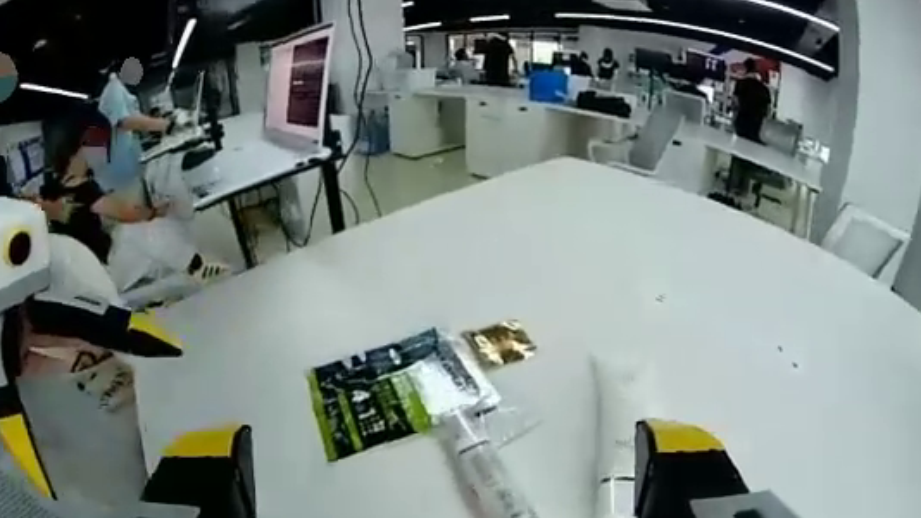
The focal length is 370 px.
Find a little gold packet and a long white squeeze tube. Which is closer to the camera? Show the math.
Little gold packet: pixel (497, 344), depth ~ 38.3 cm
Long white squeeze tube: pixel (614, 439), depth ~ 24.6 cm
Comparison: 24.6 < 38.3
Answer: long white squeeze tube
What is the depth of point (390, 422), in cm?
29.8
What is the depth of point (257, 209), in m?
2.355
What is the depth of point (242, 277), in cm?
51.7
